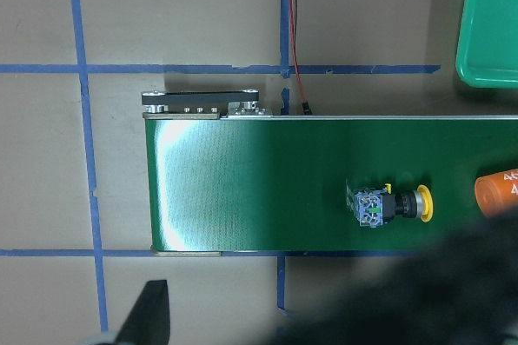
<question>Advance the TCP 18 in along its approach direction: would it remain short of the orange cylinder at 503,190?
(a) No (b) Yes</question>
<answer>a</answer>
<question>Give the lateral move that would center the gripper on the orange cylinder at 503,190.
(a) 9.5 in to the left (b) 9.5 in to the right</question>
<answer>b</answer>
